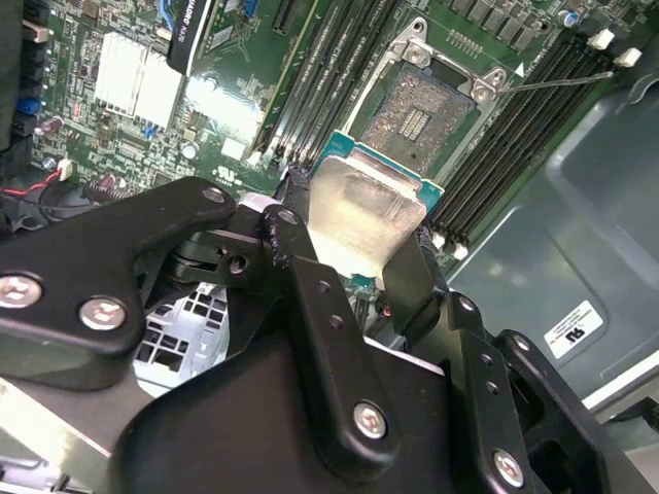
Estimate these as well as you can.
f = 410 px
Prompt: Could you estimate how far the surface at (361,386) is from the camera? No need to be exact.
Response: 7 cm

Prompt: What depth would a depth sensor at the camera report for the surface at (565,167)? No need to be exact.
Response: 25 cm

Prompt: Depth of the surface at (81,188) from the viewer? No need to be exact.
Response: 30 cm

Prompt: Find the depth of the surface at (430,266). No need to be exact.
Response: 14 cm

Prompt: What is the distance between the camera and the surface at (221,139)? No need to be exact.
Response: 26 cm

